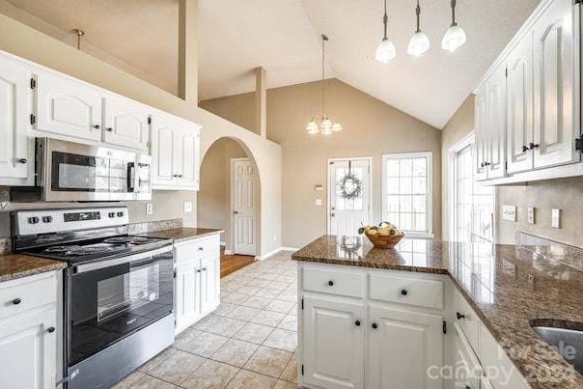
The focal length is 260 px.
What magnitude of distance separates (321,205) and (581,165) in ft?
15.6

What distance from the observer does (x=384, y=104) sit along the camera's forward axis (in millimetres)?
5245

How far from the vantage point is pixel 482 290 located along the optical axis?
45.3 inches

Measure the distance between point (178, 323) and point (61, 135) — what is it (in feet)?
5.77

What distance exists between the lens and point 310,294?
165 cm

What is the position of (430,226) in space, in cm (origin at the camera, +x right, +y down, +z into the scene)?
(260, 60, 494)

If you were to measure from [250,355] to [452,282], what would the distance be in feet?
5.47

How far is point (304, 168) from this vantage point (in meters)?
5.86

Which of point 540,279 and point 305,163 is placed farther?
point 305,163

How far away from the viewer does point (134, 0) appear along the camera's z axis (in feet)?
10.0

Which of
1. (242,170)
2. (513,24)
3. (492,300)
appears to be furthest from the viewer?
(242,170)

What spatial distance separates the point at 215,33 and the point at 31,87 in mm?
2921

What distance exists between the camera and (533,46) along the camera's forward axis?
1.28m

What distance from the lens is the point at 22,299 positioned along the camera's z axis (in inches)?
52.7

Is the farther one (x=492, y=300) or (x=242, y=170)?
(x=242, y=170)

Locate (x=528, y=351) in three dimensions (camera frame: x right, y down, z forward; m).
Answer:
(0.65, 0.43, 0.73)

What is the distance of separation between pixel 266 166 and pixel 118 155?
3430mm

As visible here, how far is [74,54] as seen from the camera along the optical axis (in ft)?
6.90

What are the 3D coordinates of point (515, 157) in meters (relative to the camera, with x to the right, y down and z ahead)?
(1.26, -0.21, 1.48)

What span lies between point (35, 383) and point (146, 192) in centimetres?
139

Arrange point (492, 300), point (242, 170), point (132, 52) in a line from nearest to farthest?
1. point (492, 300)
2. point (132, 52)
3. point (242, 170)

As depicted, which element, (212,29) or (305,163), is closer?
(212,29)

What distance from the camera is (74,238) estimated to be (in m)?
2.00
